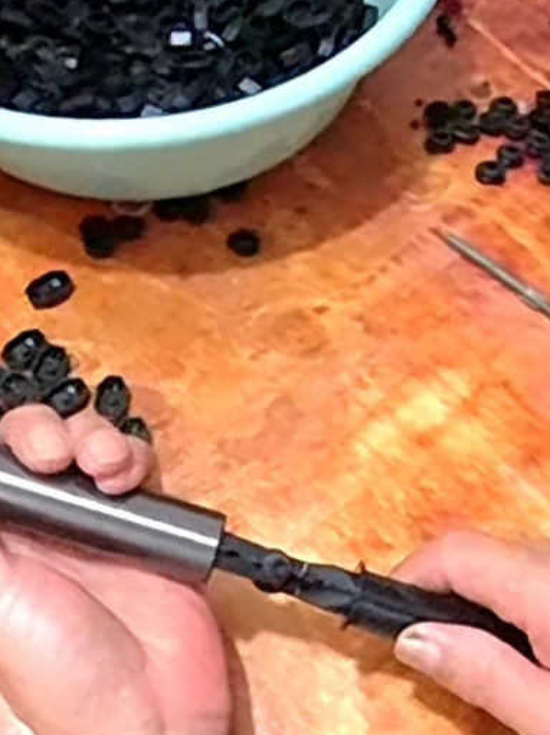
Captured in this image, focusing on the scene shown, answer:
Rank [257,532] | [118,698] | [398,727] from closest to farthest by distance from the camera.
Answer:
[118,698], [398,727], [257,532]

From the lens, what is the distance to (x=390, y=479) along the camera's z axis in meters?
0.431

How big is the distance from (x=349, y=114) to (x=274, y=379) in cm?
16.8

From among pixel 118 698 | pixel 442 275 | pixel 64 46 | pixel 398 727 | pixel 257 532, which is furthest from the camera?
pixel 64 46

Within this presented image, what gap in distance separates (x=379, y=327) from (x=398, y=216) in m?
0.067

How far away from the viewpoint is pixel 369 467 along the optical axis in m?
0.434

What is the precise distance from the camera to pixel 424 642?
33.3 centimetres

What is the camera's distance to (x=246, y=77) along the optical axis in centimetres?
51.7

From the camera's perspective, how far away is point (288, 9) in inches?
21.73

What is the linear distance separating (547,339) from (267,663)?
0.198 metres

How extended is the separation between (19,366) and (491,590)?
0.235m

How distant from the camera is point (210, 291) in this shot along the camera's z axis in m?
0.479

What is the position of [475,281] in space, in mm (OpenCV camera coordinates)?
(95, -40, 484)

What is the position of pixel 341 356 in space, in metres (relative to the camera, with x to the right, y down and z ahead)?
(0.030, -0.005, 0.462)

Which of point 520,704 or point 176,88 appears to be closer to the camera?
point 520,704

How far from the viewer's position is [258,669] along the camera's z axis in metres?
0.387

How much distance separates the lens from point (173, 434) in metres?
0.441

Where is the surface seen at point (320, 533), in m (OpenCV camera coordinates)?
(0.019, 0.069, 0.419)

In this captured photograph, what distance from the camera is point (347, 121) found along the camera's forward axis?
536 mm

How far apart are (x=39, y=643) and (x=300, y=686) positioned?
11.7cm

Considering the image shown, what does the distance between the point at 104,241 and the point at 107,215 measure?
1.5 centimetres

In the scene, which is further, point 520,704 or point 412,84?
point 412,84

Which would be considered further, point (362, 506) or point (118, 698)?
point (362, 506)
